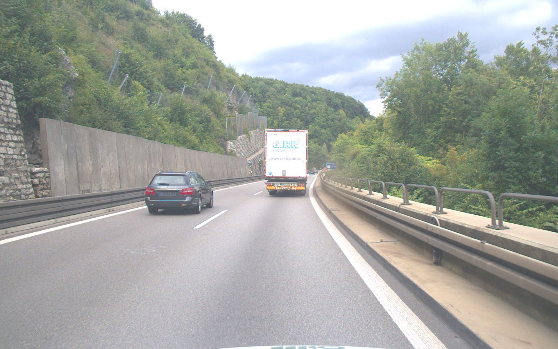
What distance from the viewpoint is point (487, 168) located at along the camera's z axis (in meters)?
19.8

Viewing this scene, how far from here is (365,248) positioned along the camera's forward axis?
9648mm

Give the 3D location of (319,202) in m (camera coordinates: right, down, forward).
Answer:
(1.81, 1.50, 23.69)

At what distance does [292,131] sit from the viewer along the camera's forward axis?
27498mm

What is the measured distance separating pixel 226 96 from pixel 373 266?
6683 centimetres

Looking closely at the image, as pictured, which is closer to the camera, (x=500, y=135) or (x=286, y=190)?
(x=500, y=135)

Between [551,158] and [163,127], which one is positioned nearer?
[551,158]

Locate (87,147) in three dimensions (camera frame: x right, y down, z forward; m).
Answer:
(-7.55, -0.90, 18.06)

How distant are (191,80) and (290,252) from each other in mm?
61121

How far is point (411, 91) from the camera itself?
2283 inches

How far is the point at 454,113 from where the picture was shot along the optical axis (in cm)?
5205

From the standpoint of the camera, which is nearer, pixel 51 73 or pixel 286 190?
pixel 51 73

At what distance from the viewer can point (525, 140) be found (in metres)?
17.2

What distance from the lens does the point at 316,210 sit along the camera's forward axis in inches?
751

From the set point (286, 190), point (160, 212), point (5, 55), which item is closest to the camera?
point (160, 212)

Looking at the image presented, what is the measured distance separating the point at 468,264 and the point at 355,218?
8.30 meters

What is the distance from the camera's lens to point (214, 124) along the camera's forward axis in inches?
2447

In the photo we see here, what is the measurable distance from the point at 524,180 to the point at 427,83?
4147cm

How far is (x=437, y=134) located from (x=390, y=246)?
48.3 meters

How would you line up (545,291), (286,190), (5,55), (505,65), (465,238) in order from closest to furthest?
(545,291) → (465,238) → (5,55) → (286,190) → (505,65)

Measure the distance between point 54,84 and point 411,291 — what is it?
16176mm

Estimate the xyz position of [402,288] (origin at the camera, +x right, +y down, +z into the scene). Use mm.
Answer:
(1597, 1497, 6296)

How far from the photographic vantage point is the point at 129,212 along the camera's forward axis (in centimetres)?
1758
